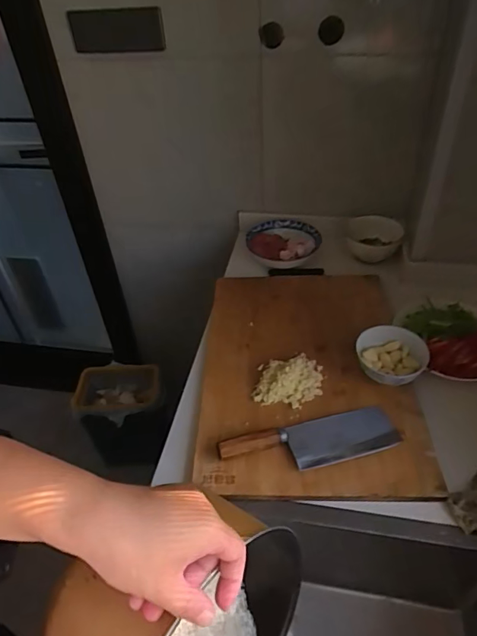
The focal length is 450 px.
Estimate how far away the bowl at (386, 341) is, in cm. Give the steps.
Edges: (357, 355), (429, 355)
Physical size ≈ 11.8 cm
Apparent size = 429 - 357 = 72 px
Depth = focal length × physical size / apparent size = 450 × 11.8 / 72 = 73.8 cm
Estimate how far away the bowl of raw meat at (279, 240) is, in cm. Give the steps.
Edges: (245, 242), (321, 242)
Physical size ≈ 17.4 cm
Apparent size = 321 - 245 = 76 px
Depth = focal length × physical size / apparent size = 450 × 17.4 / 76 = 103.0 cm
